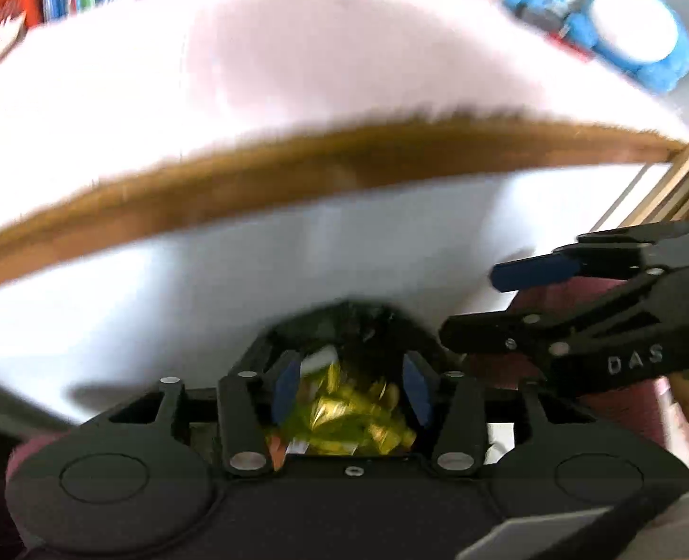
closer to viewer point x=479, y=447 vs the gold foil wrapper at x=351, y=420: point x=479, y=447
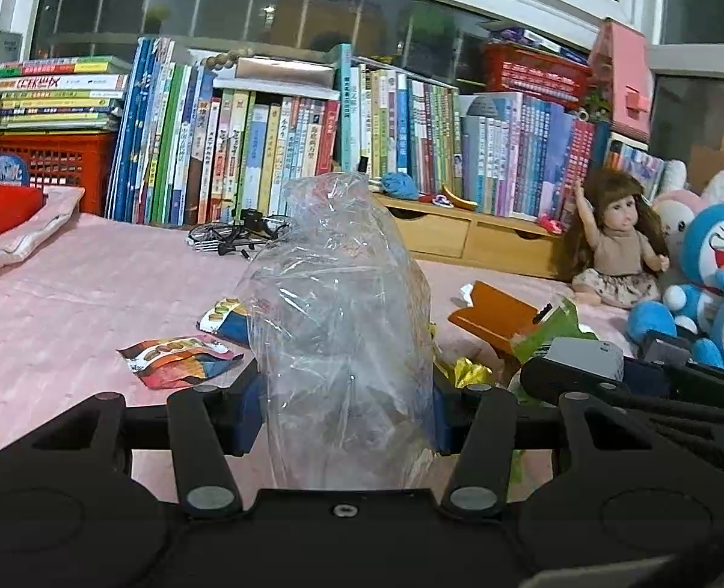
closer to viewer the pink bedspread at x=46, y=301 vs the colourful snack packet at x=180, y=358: the colourful snack packet
